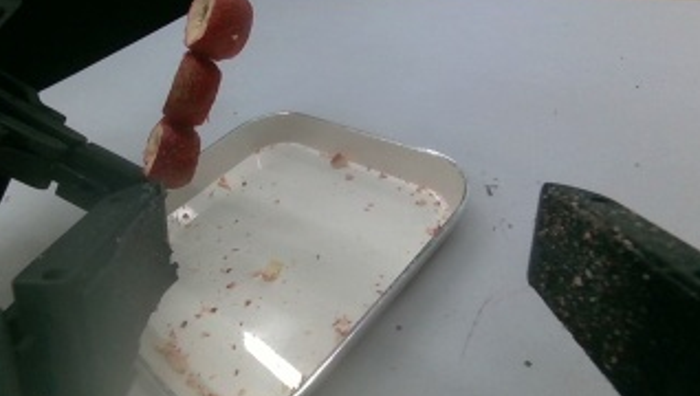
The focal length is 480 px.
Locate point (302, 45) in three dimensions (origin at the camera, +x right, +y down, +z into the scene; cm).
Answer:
(-4.2, -13.3, 40.9)

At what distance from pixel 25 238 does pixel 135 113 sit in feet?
0.465

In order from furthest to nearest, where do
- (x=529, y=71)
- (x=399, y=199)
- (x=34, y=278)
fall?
1. (x=529, y=71)
2. (x=399, y=199)
3. (x=34, y=278)

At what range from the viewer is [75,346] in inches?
2.44

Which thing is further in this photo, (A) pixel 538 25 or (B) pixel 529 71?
(A) pixel 538 25

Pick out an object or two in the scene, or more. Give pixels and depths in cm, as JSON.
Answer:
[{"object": "skewer", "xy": [194, 80], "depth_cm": 18.2}]

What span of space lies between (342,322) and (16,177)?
0.141m

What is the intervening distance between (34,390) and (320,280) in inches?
5.62

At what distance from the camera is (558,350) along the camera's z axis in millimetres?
164

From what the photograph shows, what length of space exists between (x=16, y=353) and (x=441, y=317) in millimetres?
146

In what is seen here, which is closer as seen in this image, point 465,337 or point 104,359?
point 104,359

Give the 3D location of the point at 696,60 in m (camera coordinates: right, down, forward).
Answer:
(0.186, -0.075, 0.272)

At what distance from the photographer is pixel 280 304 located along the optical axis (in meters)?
0.195

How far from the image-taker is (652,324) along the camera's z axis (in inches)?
2.73

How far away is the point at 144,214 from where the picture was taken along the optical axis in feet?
0.264

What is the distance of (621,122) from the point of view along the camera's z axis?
9.68 inches

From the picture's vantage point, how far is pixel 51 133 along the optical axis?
0.640 ft

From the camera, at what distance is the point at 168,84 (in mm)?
407
